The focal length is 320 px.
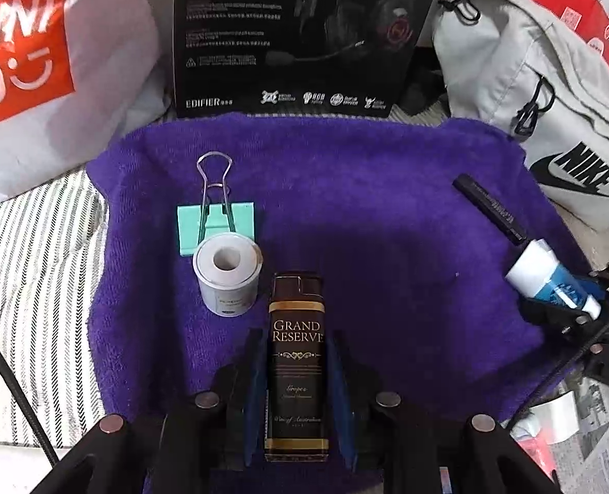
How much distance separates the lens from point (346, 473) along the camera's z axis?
11.4cm

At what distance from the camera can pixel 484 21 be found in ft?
0.716

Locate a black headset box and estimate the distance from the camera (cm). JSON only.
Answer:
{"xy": [311, 4], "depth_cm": 18.8}

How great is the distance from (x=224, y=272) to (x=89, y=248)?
0.102 metres

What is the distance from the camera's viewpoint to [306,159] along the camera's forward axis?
0.215 m

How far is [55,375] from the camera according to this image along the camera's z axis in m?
0.115

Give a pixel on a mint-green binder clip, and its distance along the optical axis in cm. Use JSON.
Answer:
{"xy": [216, 222], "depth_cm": 16.1}

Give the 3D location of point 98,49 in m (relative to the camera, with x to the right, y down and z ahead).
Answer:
(-0.117, -0.116, 0.127)

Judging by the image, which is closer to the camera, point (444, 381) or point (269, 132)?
point (444, 381)

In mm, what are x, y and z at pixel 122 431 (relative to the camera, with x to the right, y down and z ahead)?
(-44, 44, 58)

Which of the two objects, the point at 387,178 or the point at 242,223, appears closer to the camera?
the point at 242,223

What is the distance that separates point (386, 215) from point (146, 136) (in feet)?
0.543

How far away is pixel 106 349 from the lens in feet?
0.323

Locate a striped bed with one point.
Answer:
(11, 272)

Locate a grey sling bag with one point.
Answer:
(553,106)

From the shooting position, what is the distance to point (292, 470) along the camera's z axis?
11.2 cm

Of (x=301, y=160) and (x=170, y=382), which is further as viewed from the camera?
(x=301, y=160)

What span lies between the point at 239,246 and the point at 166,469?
101 millimetres

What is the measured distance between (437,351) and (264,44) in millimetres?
243

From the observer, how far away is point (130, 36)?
0.148 metres

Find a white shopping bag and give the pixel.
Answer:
[17, 55]

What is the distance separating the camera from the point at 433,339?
16.1 centimetres
